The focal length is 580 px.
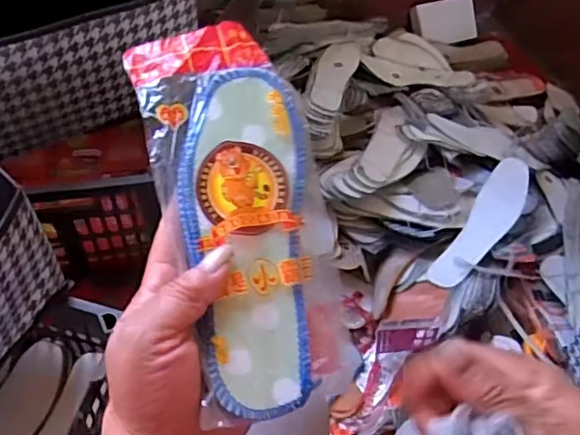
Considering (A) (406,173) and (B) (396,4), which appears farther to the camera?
(B) (396,4)

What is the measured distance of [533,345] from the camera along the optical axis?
2.845ft

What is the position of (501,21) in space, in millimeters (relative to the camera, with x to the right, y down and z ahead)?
(561, -522, 1599)

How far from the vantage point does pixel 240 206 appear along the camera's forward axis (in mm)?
290

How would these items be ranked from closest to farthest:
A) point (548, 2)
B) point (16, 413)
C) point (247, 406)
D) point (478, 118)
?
point (247, 406)
point (16, 413)
point (478, 118)
point (548, 2)

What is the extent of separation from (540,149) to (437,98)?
0.20 m

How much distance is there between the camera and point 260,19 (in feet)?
4.14

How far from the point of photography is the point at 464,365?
0.26 meters

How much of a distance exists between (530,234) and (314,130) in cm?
37.1

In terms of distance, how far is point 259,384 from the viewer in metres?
0.27

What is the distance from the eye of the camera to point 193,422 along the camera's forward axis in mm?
258

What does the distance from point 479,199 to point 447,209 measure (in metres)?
0.05

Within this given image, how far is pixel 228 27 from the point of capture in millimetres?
321

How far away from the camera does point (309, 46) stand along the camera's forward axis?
42.65 inches

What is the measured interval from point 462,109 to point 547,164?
182 mm

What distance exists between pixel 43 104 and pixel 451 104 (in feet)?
2.43

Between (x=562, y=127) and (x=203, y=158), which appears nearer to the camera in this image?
(x=203, y=158)

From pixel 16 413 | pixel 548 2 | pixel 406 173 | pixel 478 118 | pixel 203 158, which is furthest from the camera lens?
pixel 548 2

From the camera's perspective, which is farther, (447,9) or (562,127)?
(447,9)

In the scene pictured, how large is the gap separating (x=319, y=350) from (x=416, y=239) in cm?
66.1

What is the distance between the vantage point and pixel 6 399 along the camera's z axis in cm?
66.6

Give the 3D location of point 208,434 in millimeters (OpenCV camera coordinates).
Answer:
(-38, 102, 265)

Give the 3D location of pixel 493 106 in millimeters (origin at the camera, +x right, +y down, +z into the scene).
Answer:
(399, -218, 1176)
